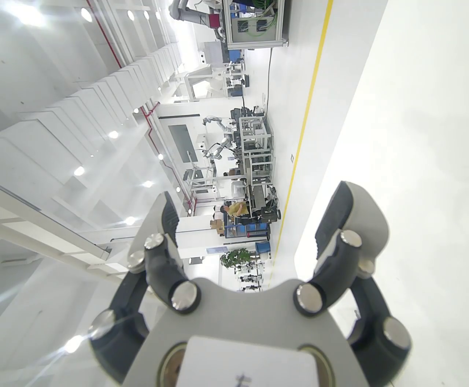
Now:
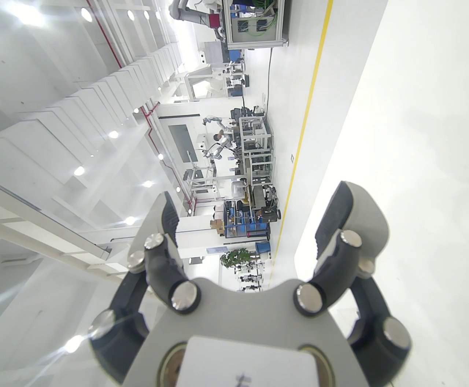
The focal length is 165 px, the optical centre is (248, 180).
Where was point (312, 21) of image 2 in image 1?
[312, 21]
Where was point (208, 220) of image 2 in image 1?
[208, 220]
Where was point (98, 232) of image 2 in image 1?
[98, 232]
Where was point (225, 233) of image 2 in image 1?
[225, 233]
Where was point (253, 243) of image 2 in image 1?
[253, 243]
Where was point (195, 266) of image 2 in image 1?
[195, 266]
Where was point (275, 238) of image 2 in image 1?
[275, 238]
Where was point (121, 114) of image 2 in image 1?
[121, 114]
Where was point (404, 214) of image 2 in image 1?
[403, 214]
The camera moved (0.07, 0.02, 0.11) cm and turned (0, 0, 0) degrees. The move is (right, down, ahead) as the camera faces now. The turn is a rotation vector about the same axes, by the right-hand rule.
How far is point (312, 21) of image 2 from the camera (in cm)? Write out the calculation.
In image 1: (312, 21)
Lens distortion: small
Corrected for the turn = (312, 21) rotated by (0, 0, 0) degrees = (312, 21)
Disparity in x = 312 - 312 = 0 px, too small to triangulate
Estimated depth ≈ 171.4 cm
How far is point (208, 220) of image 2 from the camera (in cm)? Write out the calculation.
In image 1: (208, 220)
Lens distortion: small
Corrected for the turn = (208, 220) rotated by (0, 0, 0) degrees = (208, 220)
Disparity in x = 208 - 208 = 0 px, too small to triangulate
Estimated depth ≈ 595.5 cm
